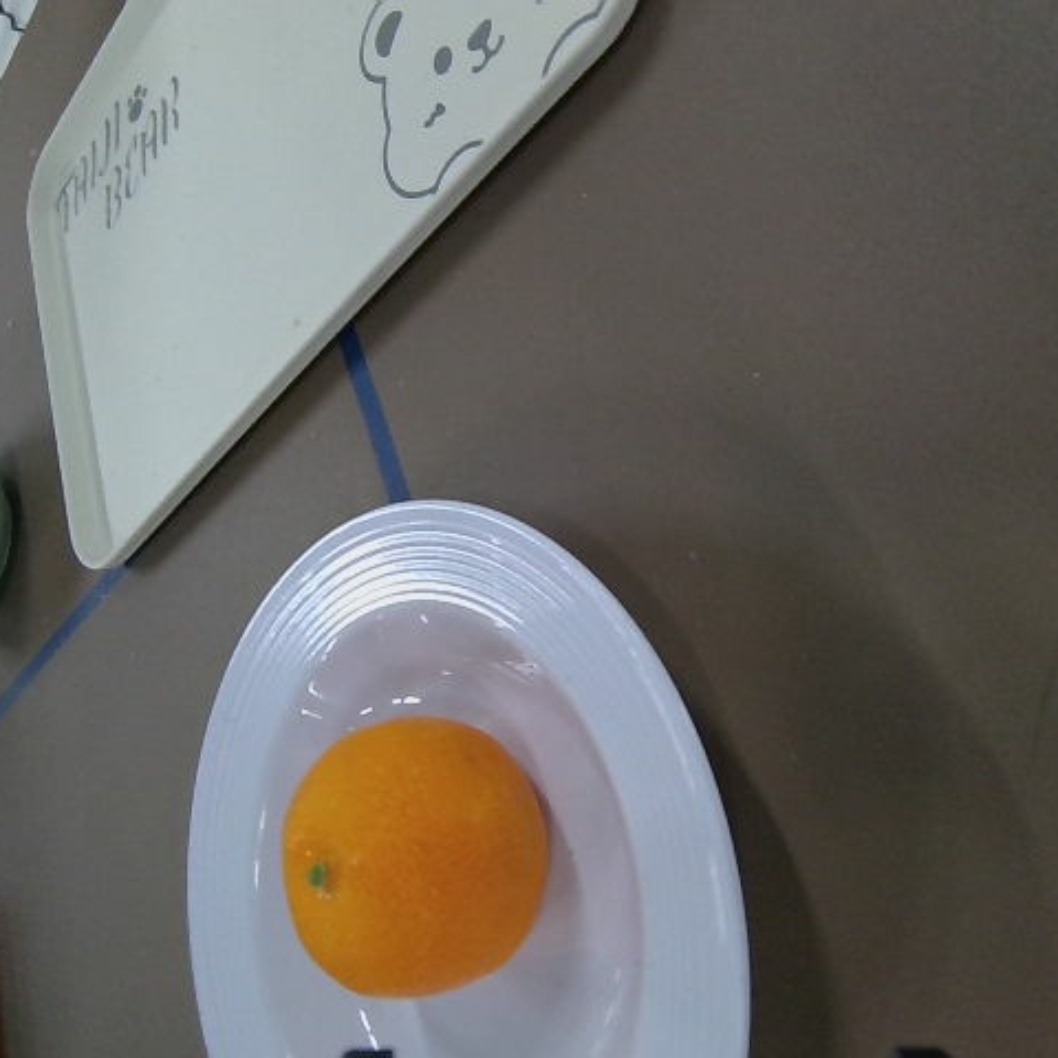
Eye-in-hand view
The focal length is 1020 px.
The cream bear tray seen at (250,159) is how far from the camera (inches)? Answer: approx. 17.0 in
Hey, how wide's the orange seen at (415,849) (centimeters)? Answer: approx. 6.7 cm
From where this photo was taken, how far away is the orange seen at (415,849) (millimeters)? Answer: approx. 246 mm
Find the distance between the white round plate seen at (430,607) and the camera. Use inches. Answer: approx. 11.4 in
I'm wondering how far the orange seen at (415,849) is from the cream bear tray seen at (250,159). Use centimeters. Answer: approx. 31.3 cm
